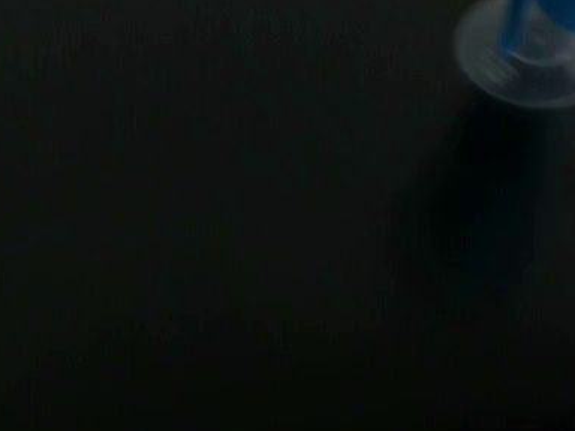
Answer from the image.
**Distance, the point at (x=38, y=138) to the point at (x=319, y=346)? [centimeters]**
11.5 centimeters

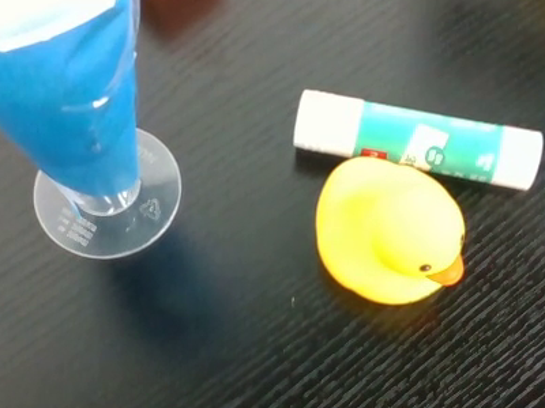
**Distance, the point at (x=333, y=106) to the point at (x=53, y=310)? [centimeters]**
11.9 centimeters

